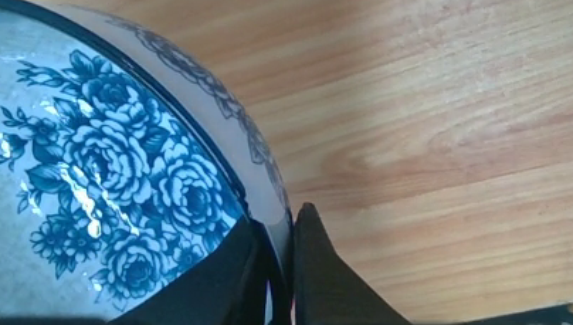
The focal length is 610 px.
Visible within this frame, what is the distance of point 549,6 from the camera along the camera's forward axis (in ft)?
0.626

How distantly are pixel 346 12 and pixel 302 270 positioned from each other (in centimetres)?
12.2

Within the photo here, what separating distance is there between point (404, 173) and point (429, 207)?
1.6 cm

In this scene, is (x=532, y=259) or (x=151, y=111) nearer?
(x=151, y=111)

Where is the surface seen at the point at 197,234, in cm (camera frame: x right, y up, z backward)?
(-2.5, -2.0, -17.3)

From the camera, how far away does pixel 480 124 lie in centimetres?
20.8

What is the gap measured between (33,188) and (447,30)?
0.137 metres

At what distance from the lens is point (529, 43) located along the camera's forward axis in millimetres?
196

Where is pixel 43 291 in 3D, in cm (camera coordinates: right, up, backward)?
(-7.0, -3.7, -18.0)

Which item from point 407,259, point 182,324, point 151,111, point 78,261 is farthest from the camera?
point 407,259

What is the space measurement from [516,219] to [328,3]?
0.337 feet

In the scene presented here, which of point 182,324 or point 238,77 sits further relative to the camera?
point 238,77

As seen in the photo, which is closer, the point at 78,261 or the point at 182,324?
the point at 182,324

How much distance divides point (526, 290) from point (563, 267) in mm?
16

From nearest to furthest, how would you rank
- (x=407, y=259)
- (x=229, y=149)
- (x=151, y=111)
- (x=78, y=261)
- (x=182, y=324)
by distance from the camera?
1. (x=182, y=324)
2. (x=229, y=149)
3. (x=151, y=111)
4. (x=78, y=261)
5. (x=407, y=259)

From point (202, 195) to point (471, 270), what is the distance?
0.115 metres

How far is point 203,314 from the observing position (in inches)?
3.19

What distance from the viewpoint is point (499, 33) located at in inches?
7.70

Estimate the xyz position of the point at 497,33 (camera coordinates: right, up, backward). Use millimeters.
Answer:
(69, 42, -196)

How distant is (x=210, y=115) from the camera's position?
120mm

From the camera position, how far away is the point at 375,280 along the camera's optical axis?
0.235 m

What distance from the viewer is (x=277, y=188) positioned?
0.426 ft

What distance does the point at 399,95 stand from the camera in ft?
0.681
